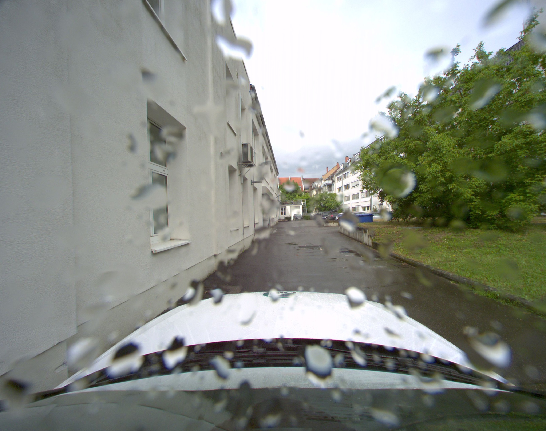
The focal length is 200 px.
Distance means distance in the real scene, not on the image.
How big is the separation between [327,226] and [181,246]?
65.2 feet

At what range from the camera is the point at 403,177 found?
9.42 m

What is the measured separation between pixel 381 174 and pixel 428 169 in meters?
2.76

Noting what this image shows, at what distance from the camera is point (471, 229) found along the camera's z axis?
8196 millimetres

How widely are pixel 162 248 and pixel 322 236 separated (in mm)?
11636

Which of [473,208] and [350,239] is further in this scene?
[350,239]

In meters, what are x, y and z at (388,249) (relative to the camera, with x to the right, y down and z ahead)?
(4.31, 1.36, 7.90)

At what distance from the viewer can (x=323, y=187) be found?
73.2m

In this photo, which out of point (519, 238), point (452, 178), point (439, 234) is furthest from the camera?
point (452, 178)

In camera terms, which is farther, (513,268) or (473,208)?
(473,208)

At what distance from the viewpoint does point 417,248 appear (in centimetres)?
721

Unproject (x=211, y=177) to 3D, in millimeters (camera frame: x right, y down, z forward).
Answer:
(-1753, -984, 5490)

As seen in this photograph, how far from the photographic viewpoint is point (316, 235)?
14.2 meters

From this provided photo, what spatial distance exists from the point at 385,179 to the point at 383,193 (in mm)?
2060

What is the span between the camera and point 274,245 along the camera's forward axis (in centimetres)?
1056

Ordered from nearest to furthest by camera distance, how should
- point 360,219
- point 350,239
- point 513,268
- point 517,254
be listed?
point 513,268, point 517,254, point 350,239, point 360,219

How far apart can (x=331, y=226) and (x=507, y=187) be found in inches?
547

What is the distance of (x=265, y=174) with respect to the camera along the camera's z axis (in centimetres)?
2171

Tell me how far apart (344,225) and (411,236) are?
5.50 m

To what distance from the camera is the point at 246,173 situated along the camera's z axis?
9.78 metres

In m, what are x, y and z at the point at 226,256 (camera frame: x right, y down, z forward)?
(-1.54, 1.28, 6.25)

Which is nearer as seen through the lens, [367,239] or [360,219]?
[367,239]

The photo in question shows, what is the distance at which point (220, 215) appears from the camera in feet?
19.1
